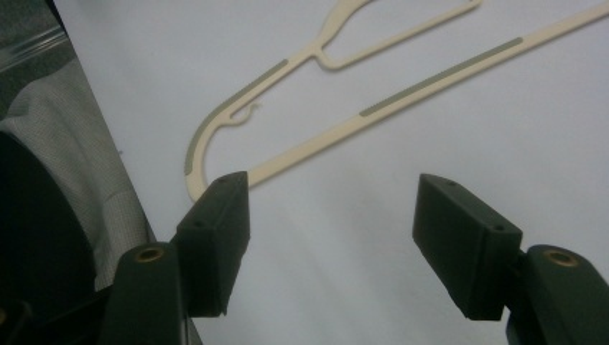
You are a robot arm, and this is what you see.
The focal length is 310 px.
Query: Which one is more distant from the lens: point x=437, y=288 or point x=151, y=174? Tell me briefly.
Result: Point x=151, y=174, by depth.
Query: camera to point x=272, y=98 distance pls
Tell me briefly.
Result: 0.24 metres, roughly.
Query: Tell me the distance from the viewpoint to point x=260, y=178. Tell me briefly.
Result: Close to 0.22 metres.
